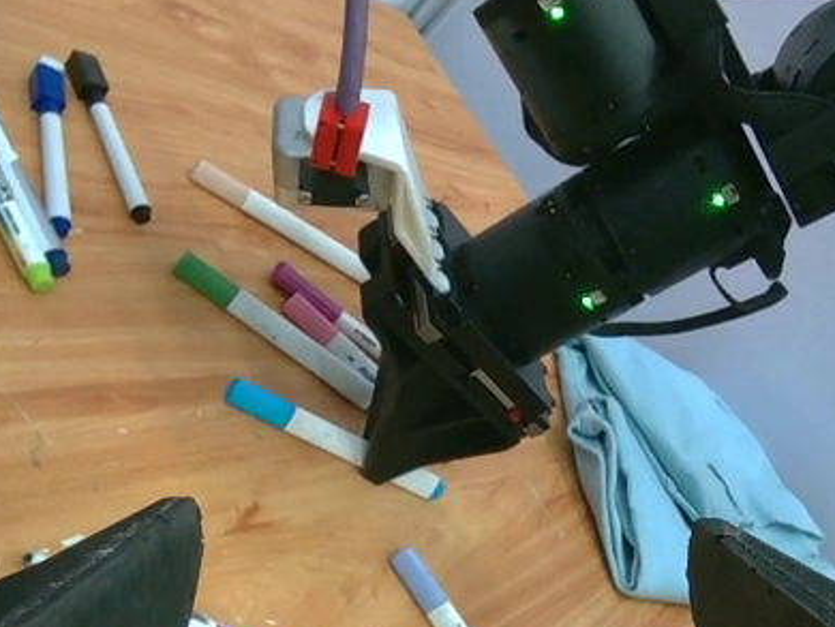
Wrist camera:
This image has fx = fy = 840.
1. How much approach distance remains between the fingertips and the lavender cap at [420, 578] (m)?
Looks like 0.110 meters.
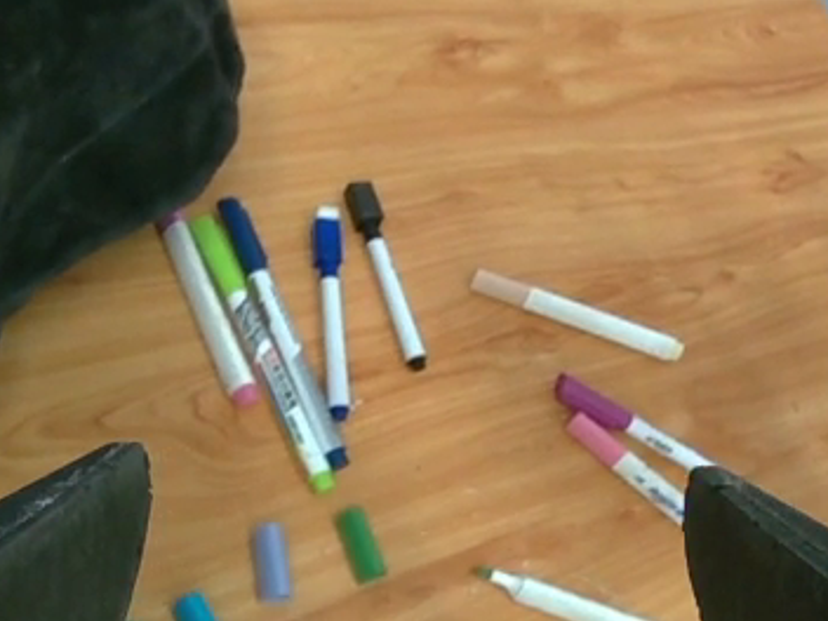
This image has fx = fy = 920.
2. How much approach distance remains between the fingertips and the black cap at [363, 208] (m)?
Looks like 0.273 meters.
